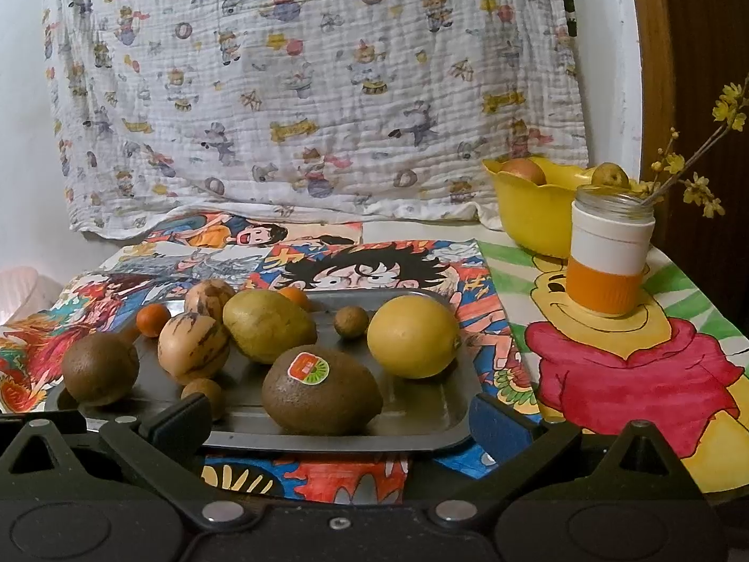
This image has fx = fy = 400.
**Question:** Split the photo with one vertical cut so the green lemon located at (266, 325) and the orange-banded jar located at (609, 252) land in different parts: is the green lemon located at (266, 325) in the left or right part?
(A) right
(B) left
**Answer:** B

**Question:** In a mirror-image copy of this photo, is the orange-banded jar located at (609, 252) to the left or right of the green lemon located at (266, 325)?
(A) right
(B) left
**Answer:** B

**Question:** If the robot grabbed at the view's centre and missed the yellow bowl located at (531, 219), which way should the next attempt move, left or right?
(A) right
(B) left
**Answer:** A

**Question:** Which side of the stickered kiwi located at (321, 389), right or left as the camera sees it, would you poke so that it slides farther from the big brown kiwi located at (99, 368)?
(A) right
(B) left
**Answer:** B

